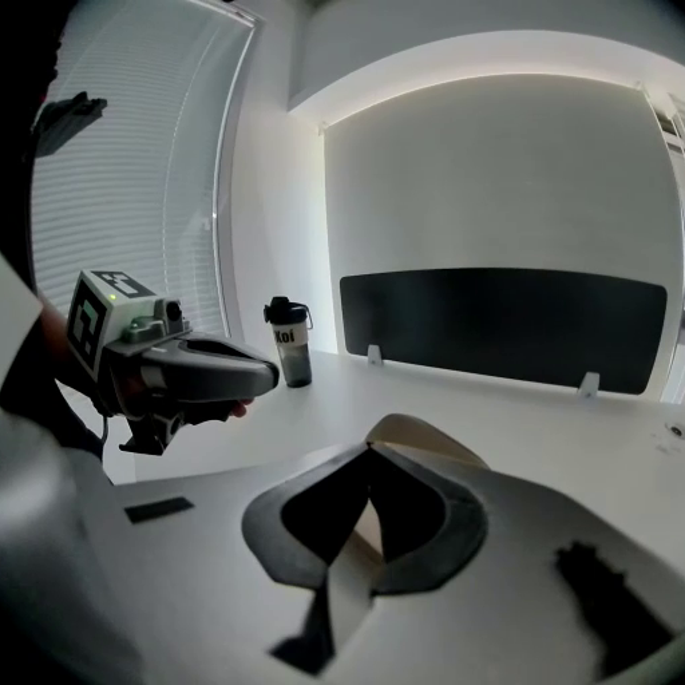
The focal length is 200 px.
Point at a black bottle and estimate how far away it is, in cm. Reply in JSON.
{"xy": [289, 341], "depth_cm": 40.7}
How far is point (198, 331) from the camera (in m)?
0.47
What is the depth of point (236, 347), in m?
0.16
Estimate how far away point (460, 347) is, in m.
0.44
